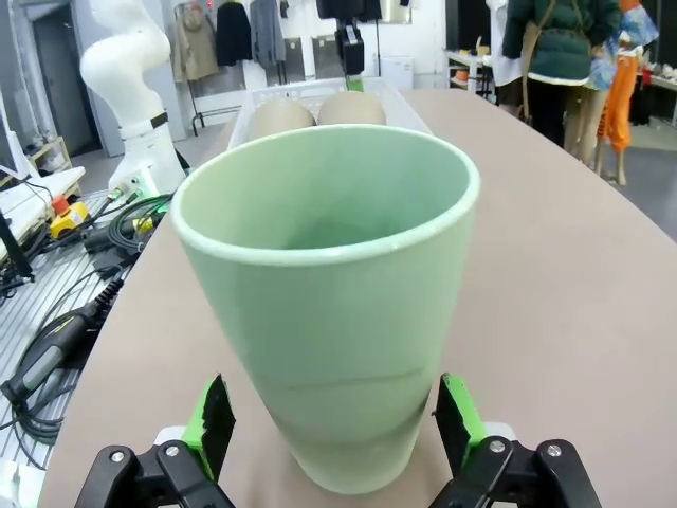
**Give me the depth of the cup seen at x=327, y=308.
[1] 78 mm
[2] 111 mm**
[1]

**Using depth, how far is the cup seen at x=327, y=308 from the spot at pixel x=432, y=314?
[1] 62 mm
[2] 32 mm**
[2]

**Give the 3D distance separating the spot at pixel x=114, y=80 and the spot at pixel x=447, y=40.
[1] 946 mm
[2] 3821 mm
[3] 1901 mm**
[2]

